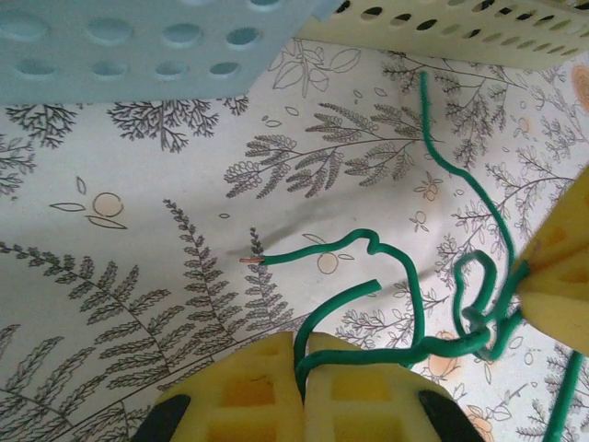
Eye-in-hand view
Query: How much is the distance from the point at 74,148 to the point at 194,194 in cm?
Result: 3.5 cm.
Query: Relative to the camera, is the point at 516,197 nearer than the point at 349,63? Write 1 for yes and 0 for no.
Result: 0
Query: Tell me the depth offset from the point at 74,148 to the point at 478,390. I need it in cm.
Result: 5.2 cm.
Query: Tell me: the point at 139,405 or the point at 353,78, which is nearer the camera?
Result: The point at 139,405.
Query: Between the point at 478,390 and the point at 353,78, how far is it in cm?
Result: 14.3 cm.
